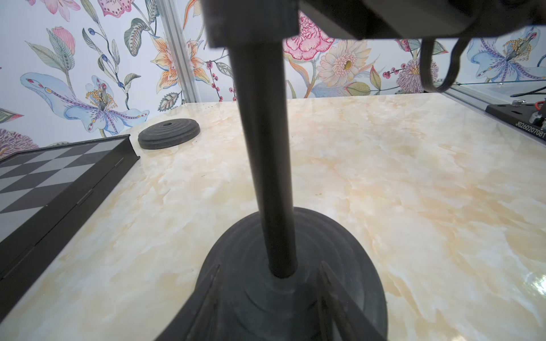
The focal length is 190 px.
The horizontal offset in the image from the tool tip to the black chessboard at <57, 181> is 21.4 cm to the left.
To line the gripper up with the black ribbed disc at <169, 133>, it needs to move 18.1 cm to the left.
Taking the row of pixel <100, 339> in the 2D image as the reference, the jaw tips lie above it.
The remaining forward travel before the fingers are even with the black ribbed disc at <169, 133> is 27.0 cm.
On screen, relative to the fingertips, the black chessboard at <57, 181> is higher.
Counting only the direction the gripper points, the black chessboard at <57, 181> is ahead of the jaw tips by 10.3 cm.
